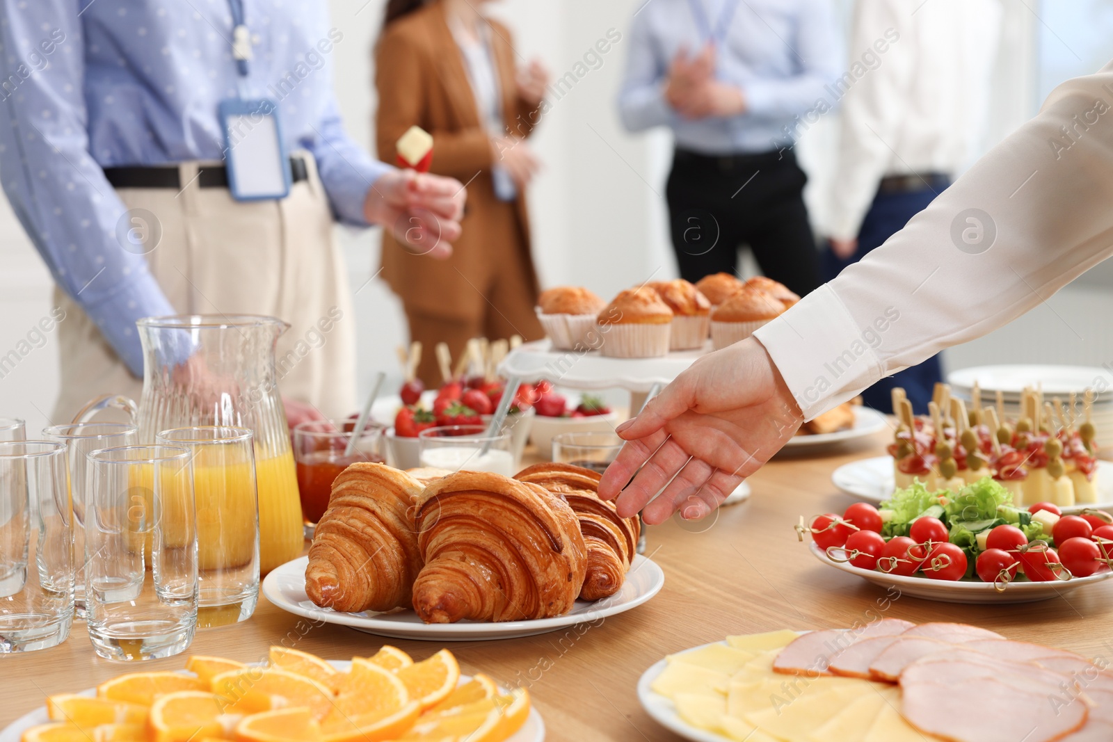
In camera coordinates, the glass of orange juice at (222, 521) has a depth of 1094 millimetres.
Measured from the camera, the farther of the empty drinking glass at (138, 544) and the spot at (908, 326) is the spot at (908, 326).
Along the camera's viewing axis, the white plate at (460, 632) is 1057 millimetres out.
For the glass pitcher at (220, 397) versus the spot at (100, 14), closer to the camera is the glass pitcher at (220, 397).
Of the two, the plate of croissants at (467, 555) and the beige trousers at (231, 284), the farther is the beige trousers.
